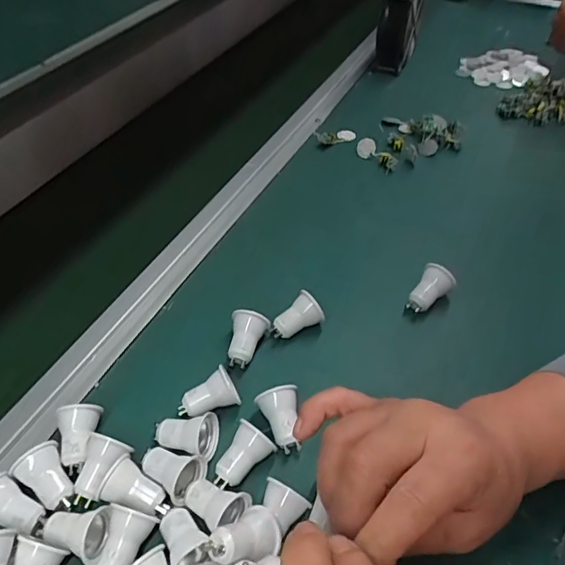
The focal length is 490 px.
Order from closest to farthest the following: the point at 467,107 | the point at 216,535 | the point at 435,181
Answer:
the point at 216,535 < the point at 435,181 < the point at 467,107

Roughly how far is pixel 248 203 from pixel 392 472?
414 millimetres

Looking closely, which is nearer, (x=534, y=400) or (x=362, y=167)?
(x=534, y=400)

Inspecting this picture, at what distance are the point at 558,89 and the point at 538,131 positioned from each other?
90 millimetres

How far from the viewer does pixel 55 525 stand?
0.321m

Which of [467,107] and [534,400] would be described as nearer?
[534,400]

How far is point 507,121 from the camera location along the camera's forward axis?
689mm

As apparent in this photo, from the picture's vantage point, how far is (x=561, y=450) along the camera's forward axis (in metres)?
0.292

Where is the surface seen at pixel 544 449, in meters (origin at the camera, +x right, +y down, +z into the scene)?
(0.150, 0.096, 0.283)

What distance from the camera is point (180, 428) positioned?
1.198ft

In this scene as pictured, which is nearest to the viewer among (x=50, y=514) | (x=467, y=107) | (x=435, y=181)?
(x=50, y=514)

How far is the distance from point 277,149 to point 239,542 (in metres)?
0.469

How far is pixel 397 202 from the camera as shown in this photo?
636 mm

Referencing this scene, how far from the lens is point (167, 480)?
34.0 centimetres

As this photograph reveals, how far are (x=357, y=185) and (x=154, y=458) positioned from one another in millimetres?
425

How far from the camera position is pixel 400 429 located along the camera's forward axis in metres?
0.245

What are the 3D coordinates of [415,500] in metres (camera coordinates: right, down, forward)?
(0.058, 0.094, 0.214)

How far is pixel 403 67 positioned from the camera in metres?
0.772

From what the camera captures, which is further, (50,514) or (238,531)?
(50,514)

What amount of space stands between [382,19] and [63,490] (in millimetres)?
773

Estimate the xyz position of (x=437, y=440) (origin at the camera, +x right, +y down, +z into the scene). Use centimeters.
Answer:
(7.4, 7.6, 23.8)

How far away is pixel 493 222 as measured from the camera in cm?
64.0

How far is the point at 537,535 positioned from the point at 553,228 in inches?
17.12
